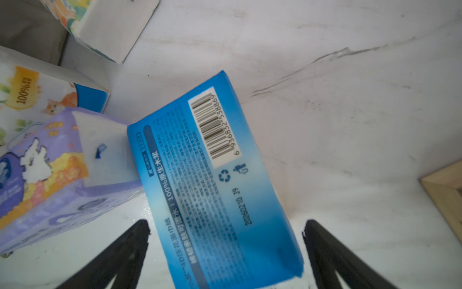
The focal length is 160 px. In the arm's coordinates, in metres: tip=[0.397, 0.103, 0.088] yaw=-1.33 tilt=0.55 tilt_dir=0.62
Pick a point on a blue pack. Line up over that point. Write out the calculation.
Blue pack: at (227, 236)
Where the gripper would land: (228, 226)
Gap right in the image ≈ 0.000 m
Gap up in the image ≈ -0.005 m
Image right, in the arm's axes = (cos(yaw), sin(yaw)) = (cos(-1.33), sin(-1.33)) = (0.238, -0.971)
Image up, in the arm's axes = (-sin(yaw), cos(yaw)) = (0.971, 0.238)
Move = gap right · image right + gap up · image up = 0.000 · (0.238, -0.971) + (-0.005) · (0.971, 0.238) = (-0.005, -0.001) m
Goal = tip + move = (0.397, 0.103) + (-0.005, -0.001) = (0.392, 0.102) m
Length of the move = √((-0.005)² + (-0.001)²) = 0.005 m
Lined up before moving (within 0.02 m)? 0.005 < 0.02, so yes
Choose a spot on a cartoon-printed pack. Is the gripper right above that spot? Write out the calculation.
Cartoon-printed pack: at (69, 176)
Where the gripper would land: (228, 226)
Gap right in the image ≈ -0.091 m
Gap up in the image ≈ 0.029 m
Image right, in the arm's axes = (cos(yaw), sin(yaw)) = (cos(-1.33), sin(-1.33)) = (0.238, -0.971)
Image up, in the arm's axes = (-sin(yaw), cos(yaw)) = (0.971, 0.238)
Move = gap right · image right + gap up · image up = -0.091 · (0.238, -0.971) + 0.029 · (0.971, 0.238) = (0.007, 0.095) m
Goal = tip + move = (0.397, 0.103) + (0.007, 0.095) = (0.404, 0.198) m
Length of the move = √(0.007² + 0.095²) = 0.095 m
Lined up (within 0.02 m)? 0.095 ≥ 0.02, so no
